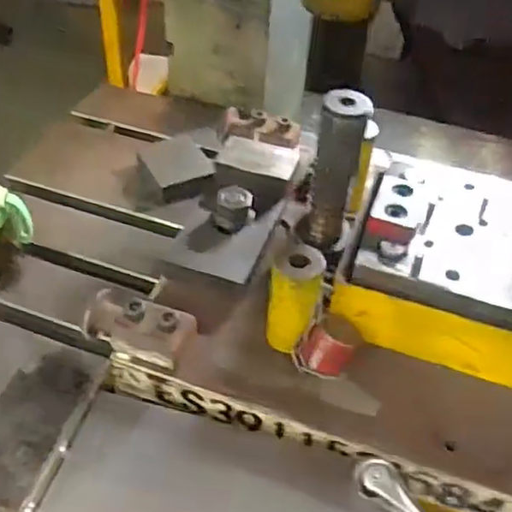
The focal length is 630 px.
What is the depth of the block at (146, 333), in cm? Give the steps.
Edges: (87, 308), (185, 345)
Actual size ≈ 8.8 cm
Apparent size = √((185 − 87)² + (345 − 308)²) = 105 px
Depth = focal length × actual size / apparent size = 630 × 8.8 / 105 = 52.8 cm
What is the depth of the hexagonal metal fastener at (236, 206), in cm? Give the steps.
Edges: (233, 185), (233, 233)
Actual size ≈ 4.9 cm
Apparent size = 233 − 185 = 48 px
Depth = focal length × actual size / apparent size = 630 × 4.9 / 48 = 64.3 cm
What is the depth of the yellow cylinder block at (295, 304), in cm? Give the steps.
Edges: (302, 242), (287, 354)
Actual size ≈ 9.2 cm
Apparent size = √((302 − 287)² + (354 − 242)²) = 113 px
Depth = focal length × actual size / apparent size = 630 × 9.2 / 113 = 51.3 cm
